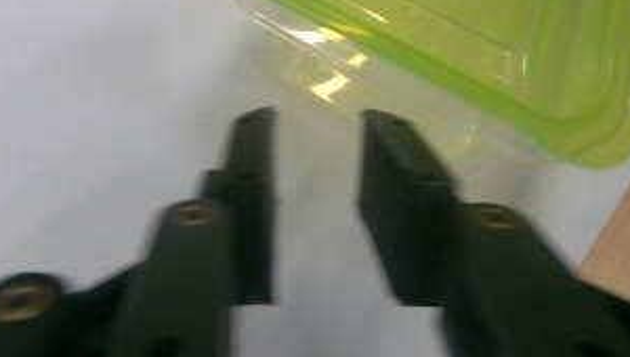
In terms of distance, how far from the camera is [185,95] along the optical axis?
0.478ft

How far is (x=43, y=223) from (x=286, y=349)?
7.5 cm

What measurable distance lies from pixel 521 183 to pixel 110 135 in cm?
13.7

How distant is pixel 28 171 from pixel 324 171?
0.287 feet

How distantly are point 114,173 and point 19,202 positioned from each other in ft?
0.085

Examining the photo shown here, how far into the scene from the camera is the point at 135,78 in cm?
14.4

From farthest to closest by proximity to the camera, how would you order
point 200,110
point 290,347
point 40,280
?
point 200,110 → point 290,347 → point 40,280

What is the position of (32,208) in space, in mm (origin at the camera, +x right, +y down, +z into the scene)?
(-78, 8, 122)

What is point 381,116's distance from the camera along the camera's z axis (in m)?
0.109

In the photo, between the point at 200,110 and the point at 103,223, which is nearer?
the point at 103,223

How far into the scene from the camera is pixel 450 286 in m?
0.077

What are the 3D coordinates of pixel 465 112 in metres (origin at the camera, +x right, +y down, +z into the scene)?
(0.054, -0.024, 0.169)

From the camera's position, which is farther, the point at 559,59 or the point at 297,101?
the point at 559,59

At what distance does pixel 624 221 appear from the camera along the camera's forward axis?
0.166 m

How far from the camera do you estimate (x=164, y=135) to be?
139 millimetres

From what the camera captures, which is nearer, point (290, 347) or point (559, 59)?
point (290, 347)

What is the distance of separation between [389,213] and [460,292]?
25 mm

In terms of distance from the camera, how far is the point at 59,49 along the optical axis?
141mm

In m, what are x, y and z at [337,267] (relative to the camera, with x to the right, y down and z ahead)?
(0.006, 0.026, 0.136)

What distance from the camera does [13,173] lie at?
0.407 feet

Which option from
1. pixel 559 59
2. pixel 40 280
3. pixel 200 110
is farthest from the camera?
pixel 559 59

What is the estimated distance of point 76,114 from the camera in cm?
13.5

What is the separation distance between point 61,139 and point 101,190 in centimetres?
2.0
